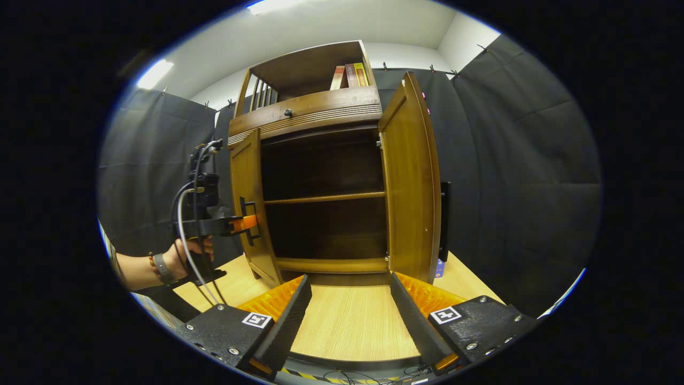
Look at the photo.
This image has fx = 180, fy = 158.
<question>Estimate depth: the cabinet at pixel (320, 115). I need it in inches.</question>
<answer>Roughly 18.9 inches</answer>
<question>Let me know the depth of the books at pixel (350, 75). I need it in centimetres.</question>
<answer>Roughly 58.7 centimetres</answer>
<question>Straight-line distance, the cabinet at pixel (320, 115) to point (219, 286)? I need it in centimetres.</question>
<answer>Roughly 90.1 centimetres</answer>
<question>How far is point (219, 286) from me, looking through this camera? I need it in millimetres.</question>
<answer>Roughly 515 millimetres</answer>
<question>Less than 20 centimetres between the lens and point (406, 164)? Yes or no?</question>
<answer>No</answer>
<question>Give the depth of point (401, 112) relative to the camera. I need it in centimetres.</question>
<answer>Roughly 25.4 centimetres</answer>
